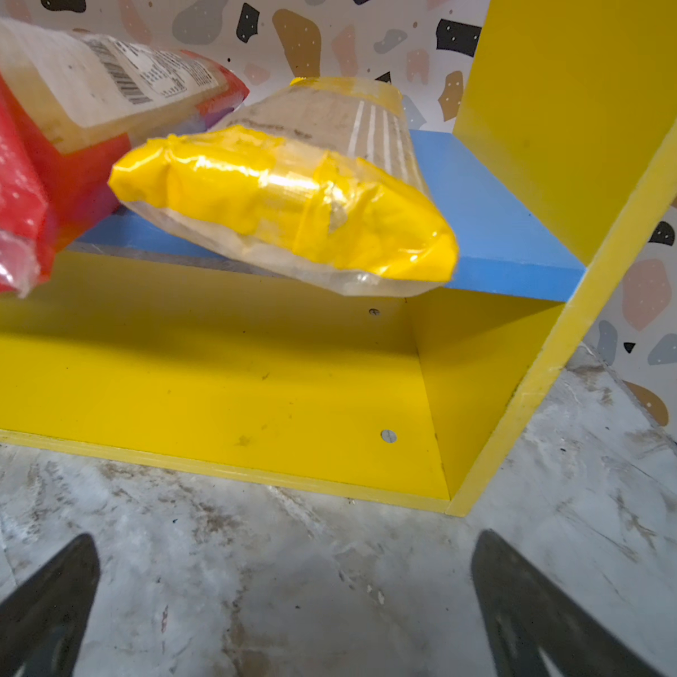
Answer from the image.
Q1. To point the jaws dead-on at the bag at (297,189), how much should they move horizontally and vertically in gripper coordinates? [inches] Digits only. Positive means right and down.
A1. [0.2, -3.0]

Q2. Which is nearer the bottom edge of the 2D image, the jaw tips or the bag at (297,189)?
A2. the jaw tips

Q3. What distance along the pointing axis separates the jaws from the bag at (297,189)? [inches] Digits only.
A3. 1.4

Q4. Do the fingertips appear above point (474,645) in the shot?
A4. yes

